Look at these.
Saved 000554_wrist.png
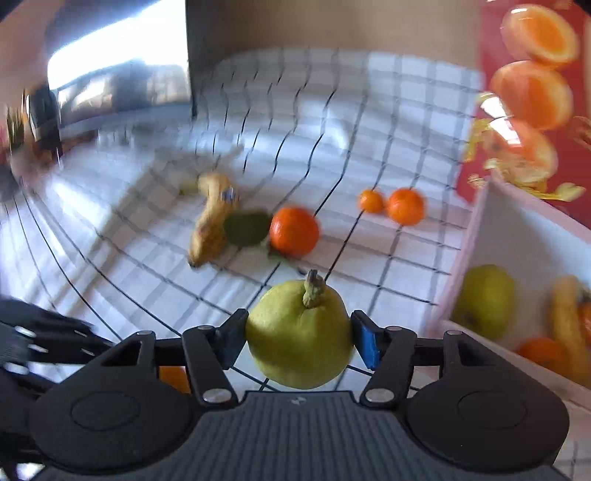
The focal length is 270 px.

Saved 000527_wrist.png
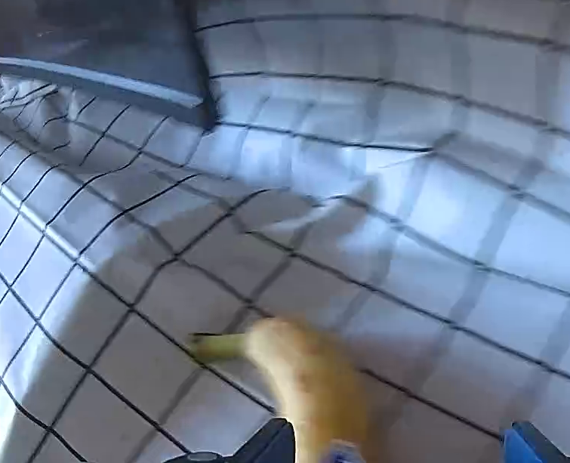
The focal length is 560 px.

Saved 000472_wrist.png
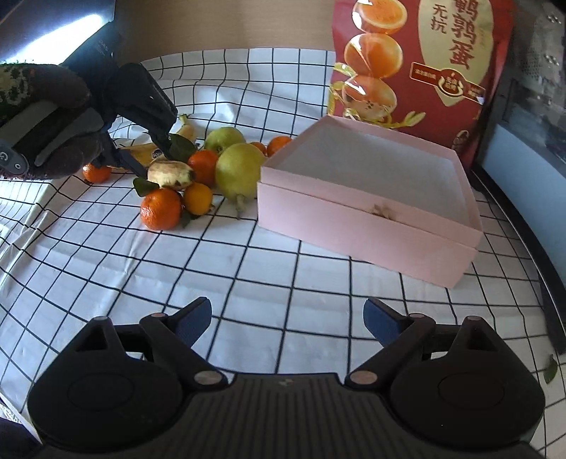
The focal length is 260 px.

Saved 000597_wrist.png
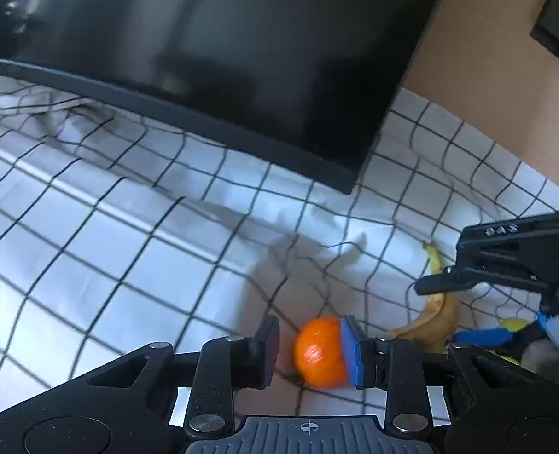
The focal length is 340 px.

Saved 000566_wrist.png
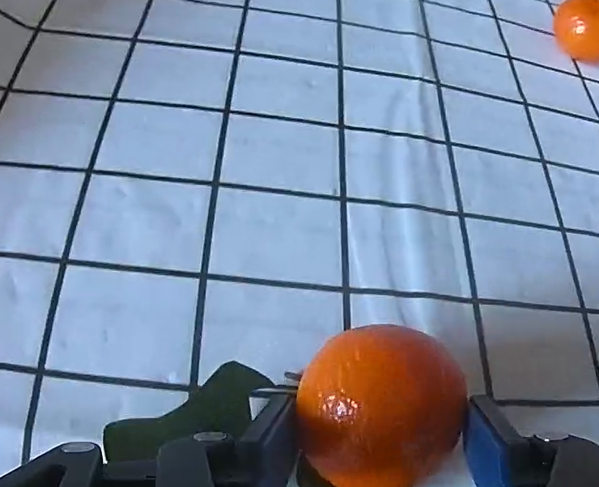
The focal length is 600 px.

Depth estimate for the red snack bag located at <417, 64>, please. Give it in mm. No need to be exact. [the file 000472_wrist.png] 268
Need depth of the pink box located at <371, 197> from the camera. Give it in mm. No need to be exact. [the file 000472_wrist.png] 195
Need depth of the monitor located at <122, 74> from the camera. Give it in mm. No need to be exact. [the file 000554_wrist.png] 364
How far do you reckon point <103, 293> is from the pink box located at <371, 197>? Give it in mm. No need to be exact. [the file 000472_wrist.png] 242
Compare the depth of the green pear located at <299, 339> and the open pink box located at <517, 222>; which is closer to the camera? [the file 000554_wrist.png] green pear
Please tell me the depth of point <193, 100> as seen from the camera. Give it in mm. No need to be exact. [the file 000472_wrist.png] 415
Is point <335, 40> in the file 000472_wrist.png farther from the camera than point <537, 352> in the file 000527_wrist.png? Yep
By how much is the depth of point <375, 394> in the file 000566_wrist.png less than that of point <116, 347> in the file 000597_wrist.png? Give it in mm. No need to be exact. 35
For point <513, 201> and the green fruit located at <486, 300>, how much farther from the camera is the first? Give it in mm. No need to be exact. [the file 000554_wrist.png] 70
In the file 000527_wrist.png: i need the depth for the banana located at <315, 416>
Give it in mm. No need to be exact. 213
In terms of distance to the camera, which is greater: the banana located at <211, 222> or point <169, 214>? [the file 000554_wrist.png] point <169, 214>
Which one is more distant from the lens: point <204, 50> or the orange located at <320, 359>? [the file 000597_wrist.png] point <204, 50>
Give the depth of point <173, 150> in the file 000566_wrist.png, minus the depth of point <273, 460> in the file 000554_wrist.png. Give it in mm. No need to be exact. 188
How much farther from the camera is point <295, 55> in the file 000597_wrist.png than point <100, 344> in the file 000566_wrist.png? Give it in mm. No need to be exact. 42
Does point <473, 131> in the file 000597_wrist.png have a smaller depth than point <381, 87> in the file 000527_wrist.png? Nope
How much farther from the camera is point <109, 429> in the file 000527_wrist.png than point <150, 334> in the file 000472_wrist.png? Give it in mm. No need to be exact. 200
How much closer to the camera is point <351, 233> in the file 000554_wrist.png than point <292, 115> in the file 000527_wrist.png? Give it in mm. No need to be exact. 52
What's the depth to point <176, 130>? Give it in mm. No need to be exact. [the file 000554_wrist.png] 493
